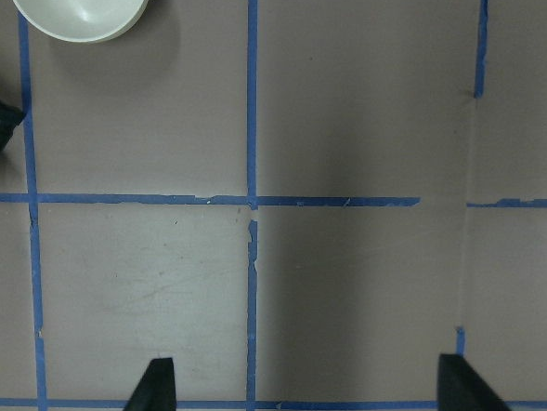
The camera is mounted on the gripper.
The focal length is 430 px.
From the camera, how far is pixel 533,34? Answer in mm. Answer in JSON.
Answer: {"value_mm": 457}
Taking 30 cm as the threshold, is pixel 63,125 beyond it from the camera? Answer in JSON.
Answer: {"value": true}
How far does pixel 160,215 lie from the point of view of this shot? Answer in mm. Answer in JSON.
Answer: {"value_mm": 487}
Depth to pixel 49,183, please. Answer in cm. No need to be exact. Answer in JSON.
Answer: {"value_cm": 48}
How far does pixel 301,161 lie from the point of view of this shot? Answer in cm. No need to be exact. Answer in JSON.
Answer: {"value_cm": 48}
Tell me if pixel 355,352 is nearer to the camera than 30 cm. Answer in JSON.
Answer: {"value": false}
